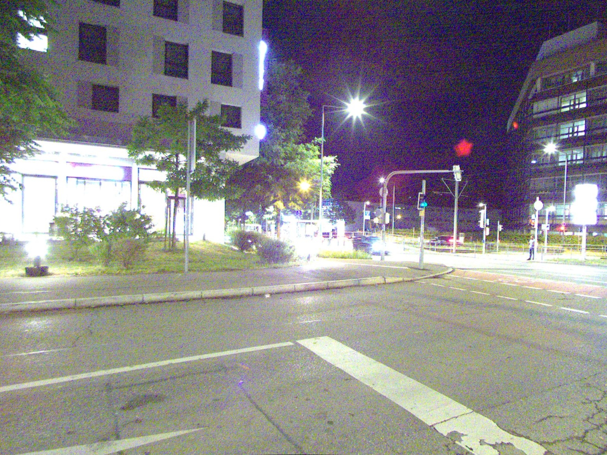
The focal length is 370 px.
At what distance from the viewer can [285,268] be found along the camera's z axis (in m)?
10.8

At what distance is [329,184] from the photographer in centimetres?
3399

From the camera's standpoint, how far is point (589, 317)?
261 inches

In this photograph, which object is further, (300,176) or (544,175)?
(544,175)

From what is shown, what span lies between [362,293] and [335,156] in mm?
25793

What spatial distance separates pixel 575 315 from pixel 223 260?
8.94 metres

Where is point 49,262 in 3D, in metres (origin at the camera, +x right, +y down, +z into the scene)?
(-6.52, 0.86, 9.53)

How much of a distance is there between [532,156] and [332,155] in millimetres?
43066

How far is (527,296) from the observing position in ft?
28.3

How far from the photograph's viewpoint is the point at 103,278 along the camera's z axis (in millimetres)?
7905

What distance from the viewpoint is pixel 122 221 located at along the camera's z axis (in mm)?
11339

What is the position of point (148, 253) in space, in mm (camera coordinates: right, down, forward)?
(-5225, 847, 12556)

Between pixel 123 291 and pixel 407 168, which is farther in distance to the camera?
pixel 407 168

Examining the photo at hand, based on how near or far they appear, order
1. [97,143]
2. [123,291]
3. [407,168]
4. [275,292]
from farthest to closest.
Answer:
[407,168], [97,143], [275,292], [123,291]

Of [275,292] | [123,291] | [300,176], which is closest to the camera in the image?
[123,291]

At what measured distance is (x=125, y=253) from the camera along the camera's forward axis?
927cm

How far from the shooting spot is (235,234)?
17.3m

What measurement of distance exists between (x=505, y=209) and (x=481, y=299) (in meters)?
82.5

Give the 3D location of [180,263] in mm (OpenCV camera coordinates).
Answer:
(-3395, 944, 10257)

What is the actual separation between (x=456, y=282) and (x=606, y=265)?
13244mm

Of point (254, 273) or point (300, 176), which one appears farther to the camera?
point (300, 176)

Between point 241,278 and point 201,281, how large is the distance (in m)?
0.99

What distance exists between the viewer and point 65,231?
33.4 ft
